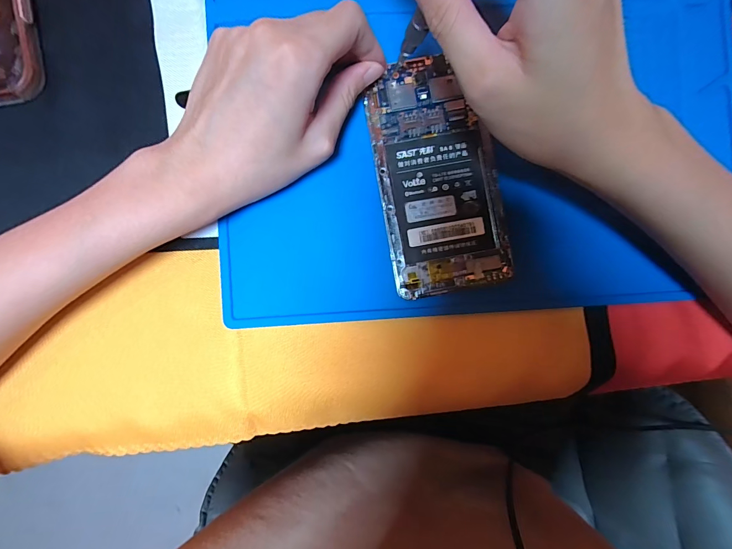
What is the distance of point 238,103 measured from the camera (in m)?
0.154

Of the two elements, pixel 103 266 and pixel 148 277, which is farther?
pixel 148 277

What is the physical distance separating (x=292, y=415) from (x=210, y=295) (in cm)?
9.2

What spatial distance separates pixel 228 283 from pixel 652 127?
0.744 feet

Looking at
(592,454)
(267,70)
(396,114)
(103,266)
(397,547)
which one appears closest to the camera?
(267,70)

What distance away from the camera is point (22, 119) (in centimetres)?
20.9

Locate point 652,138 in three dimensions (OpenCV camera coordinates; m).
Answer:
(0.124, -0.059, 0.144)

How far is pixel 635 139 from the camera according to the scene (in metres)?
0.144

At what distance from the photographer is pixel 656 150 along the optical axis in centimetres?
14.5

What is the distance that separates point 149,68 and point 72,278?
135 millimetres

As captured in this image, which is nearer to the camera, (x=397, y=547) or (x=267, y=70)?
(x=267, y=70)

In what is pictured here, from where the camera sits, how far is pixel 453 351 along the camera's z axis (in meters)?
0.206

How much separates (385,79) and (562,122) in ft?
0.348

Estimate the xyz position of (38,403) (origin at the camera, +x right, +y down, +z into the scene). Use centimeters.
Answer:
(-20.2, 7.9, 20.8)

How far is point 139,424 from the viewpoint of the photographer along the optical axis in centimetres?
20.9

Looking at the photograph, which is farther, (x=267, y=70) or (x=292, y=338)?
(x=292, y=338)

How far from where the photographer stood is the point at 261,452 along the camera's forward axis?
480 millimetres

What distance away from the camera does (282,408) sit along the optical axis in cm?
21.0

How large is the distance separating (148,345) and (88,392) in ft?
0.156

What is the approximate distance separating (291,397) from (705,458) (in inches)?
19.85

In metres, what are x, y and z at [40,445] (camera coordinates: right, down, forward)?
(-0.202, 0.105, 0.209)

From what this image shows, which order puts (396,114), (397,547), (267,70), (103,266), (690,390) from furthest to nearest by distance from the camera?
(690,390)
(397,547)
(396,114)
(103,266)
(267,70)

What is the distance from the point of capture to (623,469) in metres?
0.455
